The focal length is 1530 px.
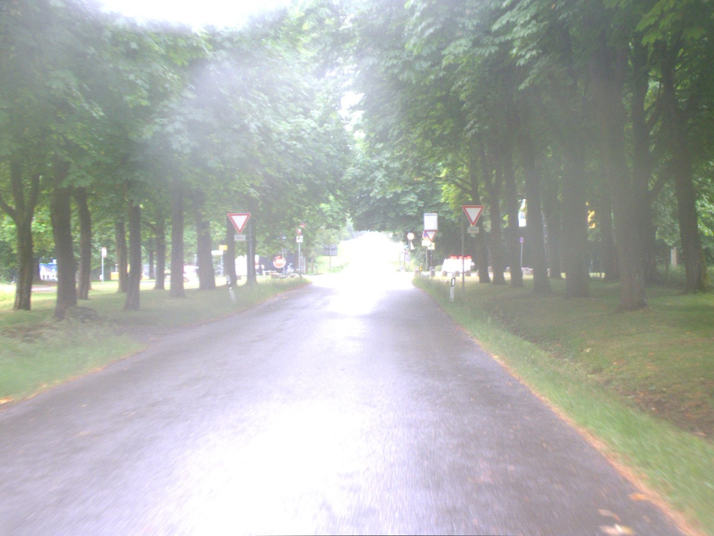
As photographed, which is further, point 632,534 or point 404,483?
point 404,483

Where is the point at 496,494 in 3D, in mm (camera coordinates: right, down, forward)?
(864, 1398, 9500)

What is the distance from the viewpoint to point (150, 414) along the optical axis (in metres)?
14.5

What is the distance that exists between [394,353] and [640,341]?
6.63 metres

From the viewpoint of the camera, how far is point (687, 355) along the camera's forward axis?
23998 mm

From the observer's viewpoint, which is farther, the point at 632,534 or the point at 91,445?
the point at 91,445

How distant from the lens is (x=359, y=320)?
106ft

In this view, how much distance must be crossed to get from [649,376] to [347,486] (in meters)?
13.2

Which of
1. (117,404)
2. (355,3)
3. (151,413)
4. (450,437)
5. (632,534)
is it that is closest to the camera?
(632,534)

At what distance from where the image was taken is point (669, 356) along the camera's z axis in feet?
79.9

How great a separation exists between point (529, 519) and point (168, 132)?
84.1 ft

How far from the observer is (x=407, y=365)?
20.2m

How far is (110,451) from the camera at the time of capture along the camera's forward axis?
11.8 meters

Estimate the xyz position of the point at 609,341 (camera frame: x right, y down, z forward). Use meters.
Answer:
(4.70, 1.35, 28.38)

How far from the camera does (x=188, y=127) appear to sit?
32.2m

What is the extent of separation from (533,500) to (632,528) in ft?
2.84

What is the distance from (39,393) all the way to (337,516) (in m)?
9.88

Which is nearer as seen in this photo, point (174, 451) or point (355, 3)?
point (174, 451)

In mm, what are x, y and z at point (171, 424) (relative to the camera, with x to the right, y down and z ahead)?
(-1631, 1362, 13453)

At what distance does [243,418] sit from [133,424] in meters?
1.01

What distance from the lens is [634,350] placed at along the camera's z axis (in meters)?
25.8

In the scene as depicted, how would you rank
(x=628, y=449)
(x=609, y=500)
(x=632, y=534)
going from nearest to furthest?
(x=632, y=534) → (x=609, y=500) → (x=628, y=449)

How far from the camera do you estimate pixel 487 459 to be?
433 inches
